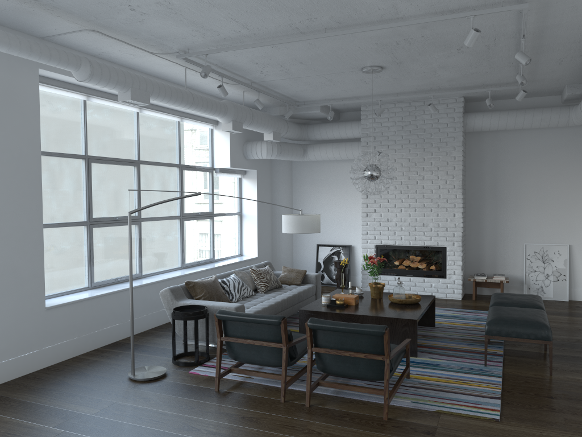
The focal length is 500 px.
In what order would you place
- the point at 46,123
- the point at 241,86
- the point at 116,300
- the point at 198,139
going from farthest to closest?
1. the point at 198,139
2. the point at 46,123
3. the point at 241,86
4. the point at 116,300

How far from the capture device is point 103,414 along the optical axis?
3.88m

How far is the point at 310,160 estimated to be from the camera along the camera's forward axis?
9.25 meters

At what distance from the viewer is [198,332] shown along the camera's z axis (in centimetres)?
499

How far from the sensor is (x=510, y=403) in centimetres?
402

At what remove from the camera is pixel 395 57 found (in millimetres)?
5676

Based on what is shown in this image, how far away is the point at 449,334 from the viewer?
6.02 metres

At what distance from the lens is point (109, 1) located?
4019 millimetres

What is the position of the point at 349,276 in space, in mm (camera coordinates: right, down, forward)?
(1081, 1070, 9259)

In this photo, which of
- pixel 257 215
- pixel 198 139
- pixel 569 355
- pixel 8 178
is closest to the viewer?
pixel 8 178

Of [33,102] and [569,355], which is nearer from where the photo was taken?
[33,102]

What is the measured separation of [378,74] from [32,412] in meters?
5.26

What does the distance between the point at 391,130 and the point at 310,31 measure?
393 cm

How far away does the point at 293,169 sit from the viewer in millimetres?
9781

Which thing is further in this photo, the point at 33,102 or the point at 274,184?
the point at 274,184

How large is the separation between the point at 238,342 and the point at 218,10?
282 cm

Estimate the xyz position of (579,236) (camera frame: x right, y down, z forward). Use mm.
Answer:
(4511, 280, 7882)

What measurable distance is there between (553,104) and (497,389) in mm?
5445

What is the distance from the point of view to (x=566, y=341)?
5708mm

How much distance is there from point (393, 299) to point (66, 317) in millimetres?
3579

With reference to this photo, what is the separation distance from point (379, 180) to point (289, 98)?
2.67m

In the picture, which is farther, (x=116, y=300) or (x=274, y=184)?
(x=274, y=184)

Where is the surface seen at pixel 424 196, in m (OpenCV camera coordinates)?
(2.18, -0.36, 8.24)
